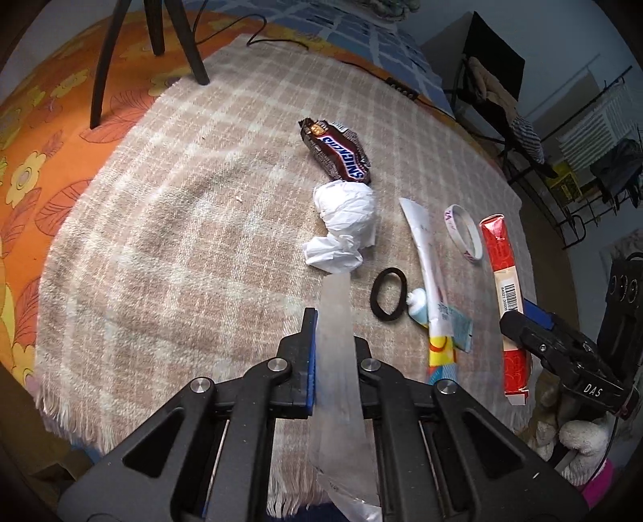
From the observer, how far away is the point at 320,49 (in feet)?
1.09

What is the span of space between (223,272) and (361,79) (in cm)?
33.6

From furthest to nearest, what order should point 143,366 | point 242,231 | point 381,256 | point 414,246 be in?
point 414,246 > point 381,256 > point 242,231 > point 143,366

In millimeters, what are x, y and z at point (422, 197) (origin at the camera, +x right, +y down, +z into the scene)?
(113, -64, 259)

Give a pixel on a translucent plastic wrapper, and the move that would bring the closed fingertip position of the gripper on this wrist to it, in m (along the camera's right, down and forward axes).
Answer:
[340, 370], offset (0.005, 0.000, -0.062)

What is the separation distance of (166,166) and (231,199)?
2.43 inches

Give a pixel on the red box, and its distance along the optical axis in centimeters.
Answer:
(506, 273), 14.0 centimeters

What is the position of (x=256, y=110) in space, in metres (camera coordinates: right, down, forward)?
(-0.065, -0.140, 0.206)

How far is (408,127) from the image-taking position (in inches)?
12.19

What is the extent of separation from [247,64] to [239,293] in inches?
10.87

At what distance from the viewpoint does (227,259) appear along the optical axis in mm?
151

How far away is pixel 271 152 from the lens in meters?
0.19

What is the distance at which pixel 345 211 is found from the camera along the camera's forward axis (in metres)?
0.17

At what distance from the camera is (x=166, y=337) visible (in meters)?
0.12

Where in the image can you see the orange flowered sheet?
(32,169)

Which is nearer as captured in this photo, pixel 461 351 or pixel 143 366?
pixel 143 366

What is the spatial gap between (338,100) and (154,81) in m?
0.23

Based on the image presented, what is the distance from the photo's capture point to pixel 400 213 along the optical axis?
0.23m

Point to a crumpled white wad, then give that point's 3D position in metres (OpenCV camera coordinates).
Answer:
(346, 225), at (0.016, -0.019, 0.163)

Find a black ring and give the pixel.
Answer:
(389, 295)

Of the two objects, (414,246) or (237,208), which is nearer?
(237,208)

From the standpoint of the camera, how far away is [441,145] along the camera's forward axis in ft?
1.11

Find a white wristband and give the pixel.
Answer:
(464, 233)
